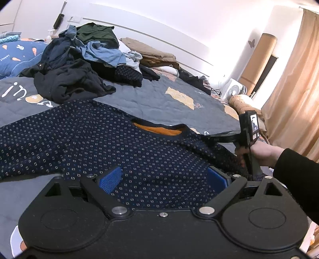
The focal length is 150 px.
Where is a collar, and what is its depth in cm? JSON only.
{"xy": [159, 129], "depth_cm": 41.6}
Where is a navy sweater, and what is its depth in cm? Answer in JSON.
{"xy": [119, 147], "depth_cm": 29.8}
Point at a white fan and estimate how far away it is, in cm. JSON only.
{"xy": [235, 89], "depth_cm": 178.9}
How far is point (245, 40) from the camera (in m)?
1.689
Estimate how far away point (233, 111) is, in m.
1.178
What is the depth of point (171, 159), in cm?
32.4
